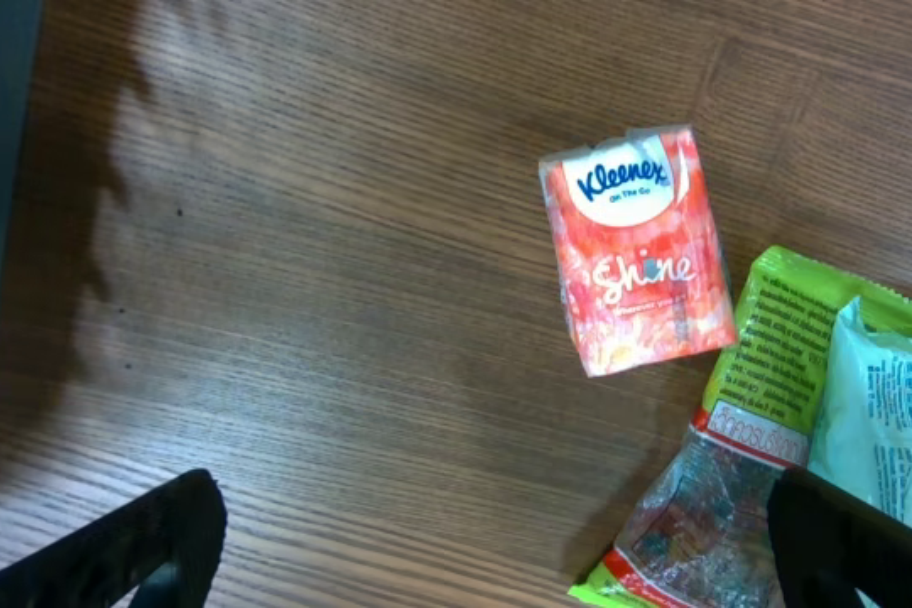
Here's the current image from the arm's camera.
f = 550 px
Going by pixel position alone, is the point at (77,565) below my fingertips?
yes

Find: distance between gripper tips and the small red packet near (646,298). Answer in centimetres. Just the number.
10.4

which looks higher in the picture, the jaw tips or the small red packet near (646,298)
the small red packet near (646,298)

